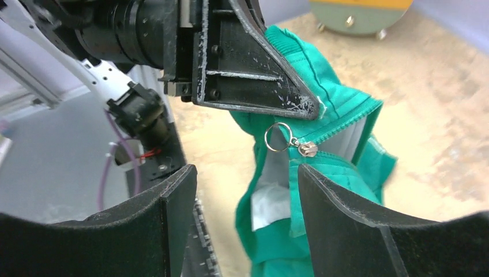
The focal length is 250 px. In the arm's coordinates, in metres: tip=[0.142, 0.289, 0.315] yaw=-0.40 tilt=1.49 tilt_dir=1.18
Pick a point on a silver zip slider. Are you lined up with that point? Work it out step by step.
Silver zip slider: at (308, 147)
Going straight down, the gripper lands at: (273, 241)
Gap right in the picture ~ 0.039 m
Gap up in the picture ~ 0.020 m
Picture right, in the arm's axes = (cos(yaw), sin(yaw)) = (cos(-0.40), sin(-0.40)) = (0.921, -0.389)
Picture up, in the arm's axes = (-sin(yaw), cos(yaw)) = (0.389, 0.921)
Move = gap right * picture right + gap up * picture up = 0.039 * (0.921, -0.389) + 0.020 * (0.389, 0.921) = (0.044, 0.003) m
New position = tip + move = (0.142, 0.289) + (0.044, 0.003) = (0.186, 0.292) m
Length of the move = sqrt(0.044**2 + 0.003**2) = 0.044 m
Lined up (within 0.02 m)? 0.044 >= 0.02, so no
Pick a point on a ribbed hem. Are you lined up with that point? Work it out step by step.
Ribbed hem: at (284, 40)
Going straight down, the gripper lands at: (273, 241)
Gap right in the picture ~ 0.031 m
Gap up in the picture ~ 0.083 m
Picture right, in the arm's axes = (cos(yaw), sin(yaw)) = (cos(-0.40), sin(-0.40)) = (0.921, -0.389)
Picture up, in the arm's axes = (-sin(yaw), cos(yaw)) = (0.389, 0.921)
Move = gap right * picture right + gap up * picture up = 0.031 * (0.921, -0.389) + 0.083 * (0.389, 0.921) = (0.061, 0.064) m
New position = tip + move = (0.142, 0.289) + (0.061, 0.064) = (0.203, 0.353) m
Length of the move = sqrt(0.061**2 + 0.064**2) = 0.088 m
Lined up (within 0.02 m)? 0.088 >= 0.02, so no
